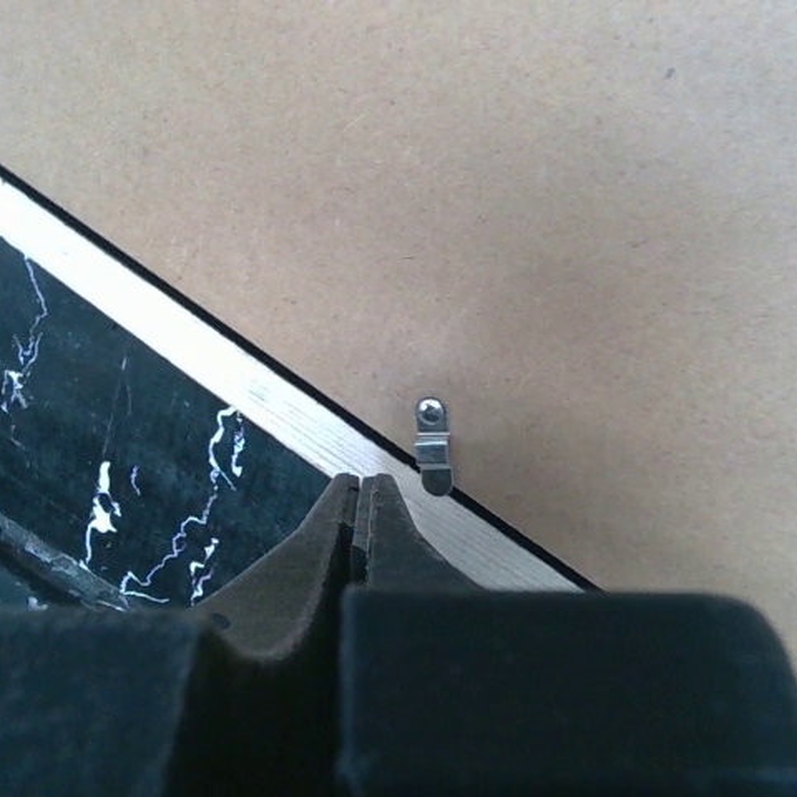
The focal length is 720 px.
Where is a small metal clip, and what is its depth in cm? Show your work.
Pixel: (434, 422)
Endpoints: (429, 397), (436, 493)
Apparent size = sqrt((436 - 429)**2 + (493 - 397)**2) = 96 px
Actual size ~ 2.2 cm
Distance from the camera = focal length * actual size / apparent size = 720 * 2.2 / 96 = 16.5 cm
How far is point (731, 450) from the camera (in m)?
0.145
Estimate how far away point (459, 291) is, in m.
0.160
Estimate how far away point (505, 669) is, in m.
0.032
